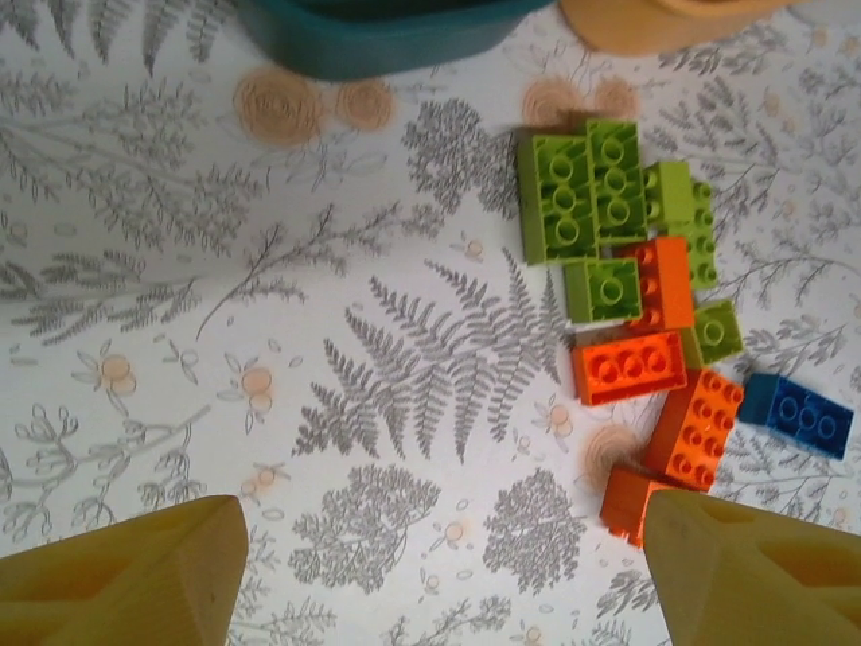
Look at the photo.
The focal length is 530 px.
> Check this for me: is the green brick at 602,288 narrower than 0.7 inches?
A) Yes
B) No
B
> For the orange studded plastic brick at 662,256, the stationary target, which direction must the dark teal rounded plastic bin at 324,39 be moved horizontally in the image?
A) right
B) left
A
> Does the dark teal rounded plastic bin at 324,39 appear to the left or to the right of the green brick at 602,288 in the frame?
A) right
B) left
B
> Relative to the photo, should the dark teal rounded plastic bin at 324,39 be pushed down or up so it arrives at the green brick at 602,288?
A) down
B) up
A
